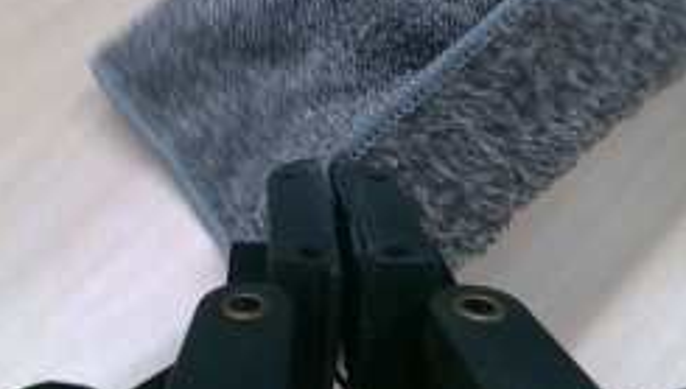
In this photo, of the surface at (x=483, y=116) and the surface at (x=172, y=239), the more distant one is the surface at (x=172, y=239).
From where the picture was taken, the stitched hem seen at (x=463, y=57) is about 16 centimetres away.
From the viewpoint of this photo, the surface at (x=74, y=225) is 20 centimetres away.
